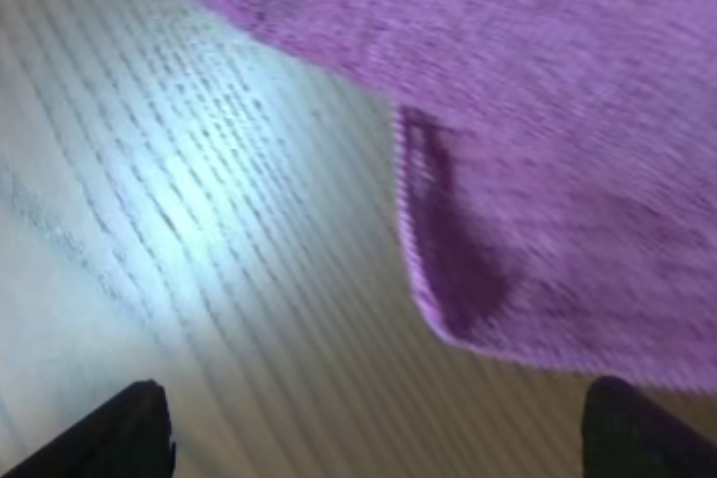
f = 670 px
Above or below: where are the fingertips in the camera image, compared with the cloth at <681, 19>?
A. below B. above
A. below
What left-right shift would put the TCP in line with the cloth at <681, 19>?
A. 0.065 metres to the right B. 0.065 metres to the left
A. 0.065 metres to the right
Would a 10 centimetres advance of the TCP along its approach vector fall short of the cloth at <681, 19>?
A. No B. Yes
A. No
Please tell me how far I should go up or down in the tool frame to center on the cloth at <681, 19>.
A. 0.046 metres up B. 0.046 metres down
A. 0.046 metres up
